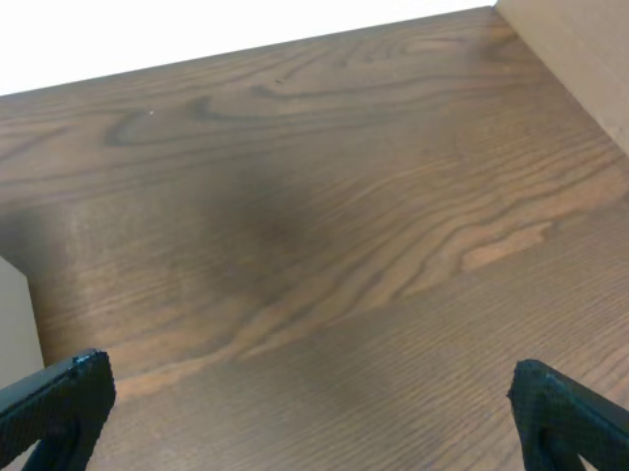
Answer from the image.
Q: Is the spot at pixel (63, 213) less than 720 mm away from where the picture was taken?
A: Yes.
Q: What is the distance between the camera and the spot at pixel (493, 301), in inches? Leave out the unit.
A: 15.7
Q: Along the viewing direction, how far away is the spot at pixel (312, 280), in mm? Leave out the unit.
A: 385
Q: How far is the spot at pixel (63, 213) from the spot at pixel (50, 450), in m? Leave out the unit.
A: 0.360
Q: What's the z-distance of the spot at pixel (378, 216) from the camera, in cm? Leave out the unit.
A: 42.6
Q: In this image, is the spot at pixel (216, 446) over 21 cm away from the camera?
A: Yes.
